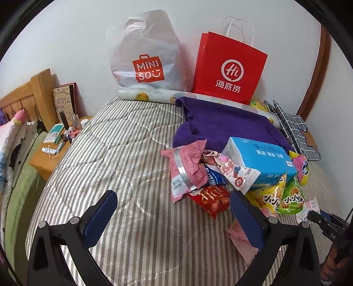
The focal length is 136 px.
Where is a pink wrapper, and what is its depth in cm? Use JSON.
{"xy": [187, 167], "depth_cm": 17.9}
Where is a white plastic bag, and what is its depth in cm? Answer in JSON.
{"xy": [143, 52], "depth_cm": 31.0}
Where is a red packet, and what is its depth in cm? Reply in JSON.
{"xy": [211, 198], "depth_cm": 16.5}
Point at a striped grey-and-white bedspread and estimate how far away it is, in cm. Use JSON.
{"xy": [123, 154], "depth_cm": 24.2}
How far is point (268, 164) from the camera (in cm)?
18.7
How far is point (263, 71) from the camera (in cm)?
43.6
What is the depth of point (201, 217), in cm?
17.2
